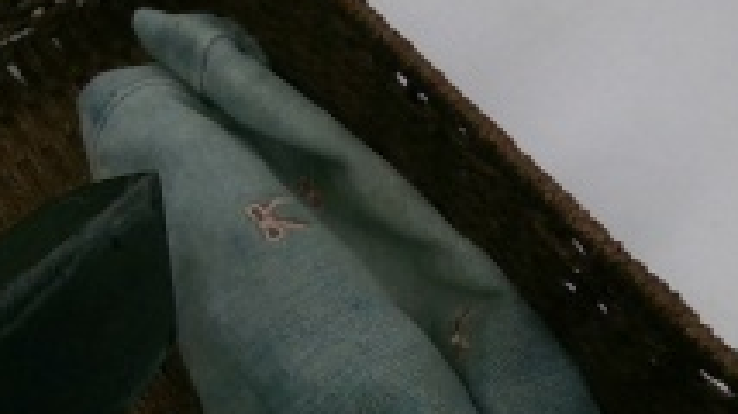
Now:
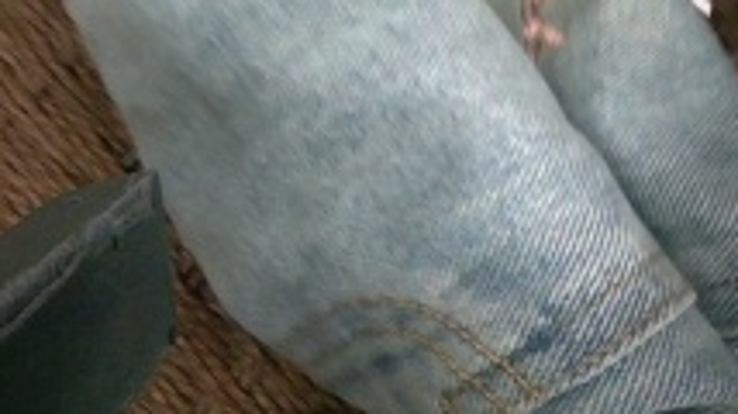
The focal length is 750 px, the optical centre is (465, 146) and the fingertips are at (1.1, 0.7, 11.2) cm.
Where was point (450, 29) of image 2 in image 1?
[393, 344]
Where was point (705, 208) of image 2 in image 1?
out of view
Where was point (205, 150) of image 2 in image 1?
out of view
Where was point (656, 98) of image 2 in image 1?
[521, 381]
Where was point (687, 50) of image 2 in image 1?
[538, 351]
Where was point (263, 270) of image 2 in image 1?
out of view
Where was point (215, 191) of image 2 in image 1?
out of view
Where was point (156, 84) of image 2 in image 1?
[225, 379]
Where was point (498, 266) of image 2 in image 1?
out of view
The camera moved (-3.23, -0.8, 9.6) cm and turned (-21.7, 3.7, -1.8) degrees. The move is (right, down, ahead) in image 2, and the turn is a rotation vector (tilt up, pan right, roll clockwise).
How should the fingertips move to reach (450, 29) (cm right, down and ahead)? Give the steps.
In image 1: (393, 344)
Lens distortion: small
With the camera's turn undone = (393, 344) rotated by (21.7, -3.7, 1.8) degrees = (344, 52)
Disparity in x = 344 − 450 = -106 px
Pixels from centre = 344 − 465 = -121 px
Depth = (focal length × move right − pixels from centre × move ahead) / disparity = (750 × (-3.23) − (-121) × 9.6) / (-106) = (-2422.5 − (-1161.6)) / (-106) = -1260.9 / (-106) = 11.9 cm
Right of the camera = (x − centre x) × depth / focal length = (450 − 465) × 11.9 / 750 = -0.2 cm
Down from the camera = (y − centre y) × depth / focal length = (29 − 146) × 11.9 / 750 = -1.9 cm
From the fingertips = (right, down, depth) − fingertips = (-0.2, -1.9, 11.9) − (1.1, 0.7, 11.2) = (-1.3, -2.6, 0.7) cm
Is that point where the fingertips would close? no
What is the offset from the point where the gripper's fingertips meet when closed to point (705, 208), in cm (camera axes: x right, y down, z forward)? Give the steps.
In image 1: out of view, so can't triangulate
Depth ≈ 12.3 cm
Right of the camera = (x − centre x) × depth / focal length = (705 − 465) × 12.3 / 750 = 3.9 cm
Down from the camera = (y − centre y) × depth / focal length = (208 − 146) × 12.3 / 750 = 1.0 cm
From the fingertips = (right, down, depth) − fingertips = (3.9, 1.0, 12.3) − (1.1, 0.7, 11.2) = (2.8, 0.3, 1.1) cm
Is that point where the fingertips would close? maybe
